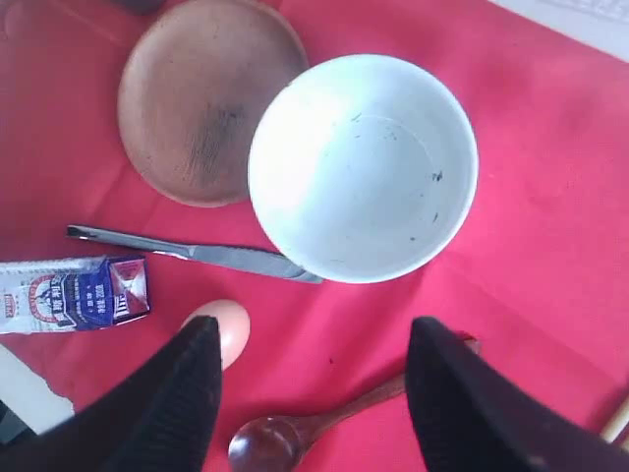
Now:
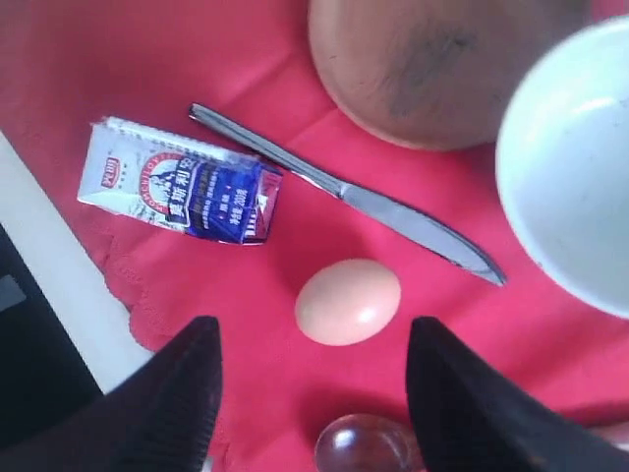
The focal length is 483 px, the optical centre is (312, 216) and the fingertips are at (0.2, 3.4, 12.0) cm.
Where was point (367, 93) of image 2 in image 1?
[181, 176]
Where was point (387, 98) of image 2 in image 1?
[197, 174]
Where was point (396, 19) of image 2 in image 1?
[185, 114]
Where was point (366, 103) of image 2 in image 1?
[183, 184]
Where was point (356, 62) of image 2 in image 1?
[166, 155]
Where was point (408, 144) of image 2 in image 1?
[219, 203]
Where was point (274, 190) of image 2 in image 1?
[139, 271]
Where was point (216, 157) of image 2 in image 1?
[74, 267]
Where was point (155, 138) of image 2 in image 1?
[30, 268]
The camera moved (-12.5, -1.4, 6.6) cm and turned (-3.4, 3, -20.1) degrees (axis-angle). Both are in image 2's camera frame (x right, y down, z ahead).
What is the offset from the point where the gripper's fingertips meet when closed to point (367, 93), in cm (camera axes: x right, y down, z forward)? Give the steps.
Same point in image 1: (181, 176)
Lens distortion: small
Corrected for the turn = (181, 176) rotated by (3.4, -3, 20.1) degrees = (180, 98)
Parallax in x = 180 - 367 = -187 px
Pixels from centre = 180 - 312 = -132 px
Depth = (focal length * move right - pixels from centre * move ahead) / parallax = (483 * (-12.5) - (-132) * 6.6) / (-187) = (-6037.5 - (-871.2)) / (-187) = -5166.3 / (-187) = 27.6 cm
Right of the camera = (x - centre x) * depth / focal length = (367 - 312) * 27.6 / 483 = 3.1 cm
Down from the camera = (y - centre y) * depth / focal length = (93 - 216) * 27.6 / 483 = -7.0 cm
Offset = (right, down, depth) - fingertips = (3.1, -7.0, 27.6) - (0.2, 3.4, 12.0) = (2.9, -10.4, 15.6) cm
Between the fingers? no
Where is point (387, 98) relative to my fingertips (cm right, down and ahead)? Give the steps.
Same point in image 1: (197, 174)
Lens distortion: small
Corrected for the turn = (197, 174) rotated by (3.4, -3, 20.1) degrees = (196, 102)
Parallax in x = 196 - 387 = -191 px
Pixels from centre = 196 - 312 = -116 px
Depth = (focal length * move right - pixels from centre * move ahead) / parallax = (483 * (-12.5) - (-116) * 6.6) / (-191) = (-6037.5 - (-765.6)) / (-191) = -5271.9 / (-191) = 27.6 cm
Right of the camera = (x - centre x) * depth / focal length = (387 - 312) * 27.6 / 483 = 4.3 cm
Down from the camera = (y - centre y) * depth / focal length = (98 - 216) * 27.6 / 483 = -6.7 cm
Offset = (right, down, depth) - fingertips = (4.3, -6.7, 27.6) - (0.2, 3.4, 12.0) = (4.1, -10.1, 15.6) cm
Between the fingers? no
